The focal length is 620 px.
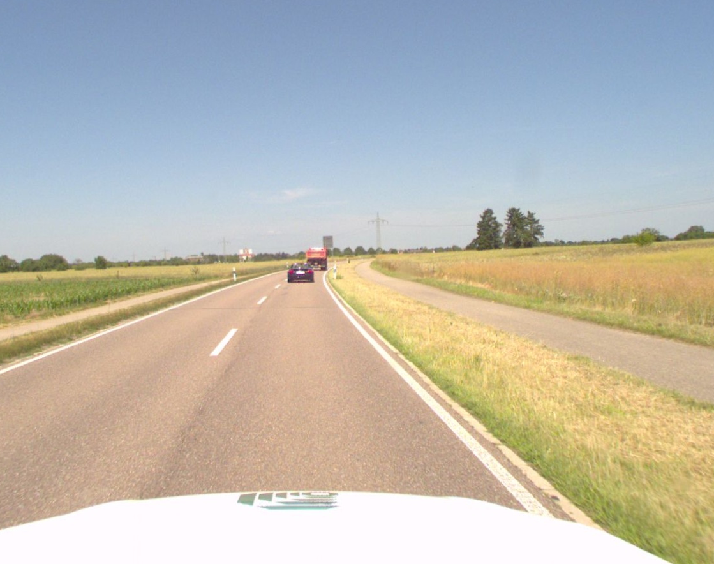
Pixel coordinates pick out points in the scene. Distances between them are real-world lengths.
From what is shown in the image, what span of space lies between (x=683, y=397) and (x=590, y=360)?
107 inches

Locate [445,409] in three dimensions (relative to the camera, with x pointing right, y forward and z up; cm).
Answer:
(83, 648, -127)

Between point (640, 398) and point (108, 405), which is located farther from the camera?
point (640, 398)

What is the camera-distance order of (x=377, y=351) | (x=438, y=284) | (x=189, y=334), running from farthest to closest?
(x=438, y=284), (x=189, y=334), (x=377, y=351)

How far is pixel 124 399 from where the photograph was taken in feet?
21.8

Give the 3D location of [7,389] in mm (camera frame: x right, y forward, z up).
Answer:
(-4293, 7129, -1301)

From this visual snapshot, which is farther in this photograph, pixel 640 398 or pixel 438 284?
pixel 438 284

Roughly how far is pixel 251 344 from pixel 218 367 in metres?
2.23

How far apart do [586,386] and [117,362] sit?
645cm

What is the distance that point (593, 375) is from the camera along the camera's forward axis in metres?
8.89

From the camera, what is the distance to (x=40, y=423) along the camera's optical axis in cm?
564

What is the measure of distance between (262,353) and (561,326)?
9047mm

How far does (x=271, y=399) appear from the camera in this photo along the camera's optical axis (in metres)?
6.79

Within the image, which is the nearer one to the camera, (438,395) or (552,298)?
(438,395)

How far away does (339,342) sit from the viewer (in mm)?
11570

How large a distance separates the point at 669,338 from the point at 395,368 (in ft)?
24.9

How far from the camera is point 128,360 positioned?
9.40 meters

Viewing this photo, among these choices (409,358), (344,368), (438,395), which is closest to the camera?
(438,395)

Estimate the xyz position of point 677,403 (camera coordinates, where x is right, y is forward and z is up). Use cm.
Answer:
(350, 749, -132)

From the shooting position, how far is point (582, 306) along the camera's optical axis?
19.9 m

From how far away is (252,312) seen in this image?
18.3m

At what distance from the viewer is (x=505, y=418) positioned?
5990 millimetres

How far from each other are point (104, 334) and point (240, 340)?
323 cm
